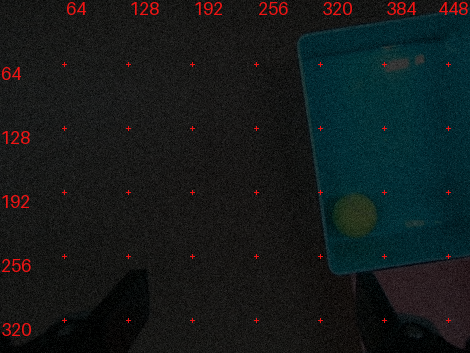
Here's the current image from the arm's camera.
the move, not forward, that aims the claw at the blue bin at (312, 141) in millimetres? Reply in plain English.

Lining up the fingers on the blue bin at (312, 141) means moving them 59 mm to the right and 38 mm up.

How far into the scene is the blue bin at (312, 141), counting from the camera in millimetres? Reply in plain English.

The estimated depth of the blue bin at (312, 141) from the camera is 461 mm.

